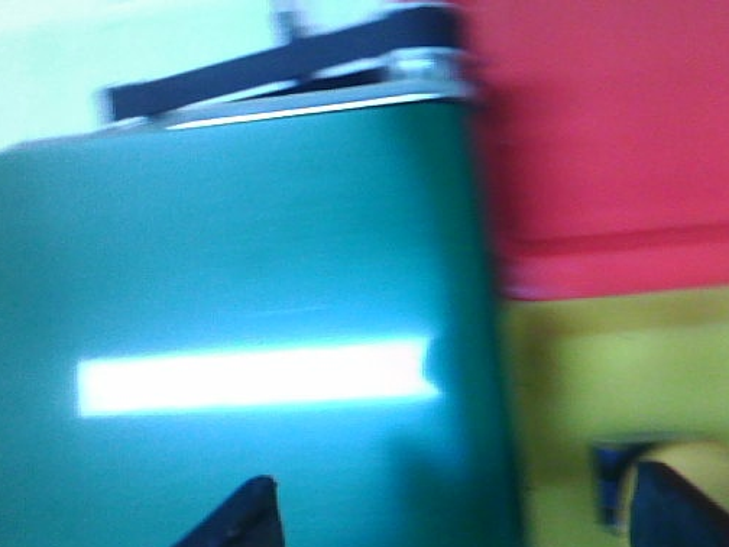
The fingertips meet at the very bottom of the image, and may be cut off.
### Left or right: where is the red tray seen at x=687, y=129 relative to the jaws?
Right.

### Left or right: where is the yellow button seen at x=723, y=468 relative to the jaws?
Right.

### In this wrist-cam shot, should you move up or down to point straight at the red tray seen at x=687, y=129?
Up.

### Approach-axis distance from fingertips to the yellow button seen at x=723, y=468, please. [centimetres]
4.9 cm.

### depth from camera for the red tray seen at x=687, y=129
[centimetres]
25.3 cm.

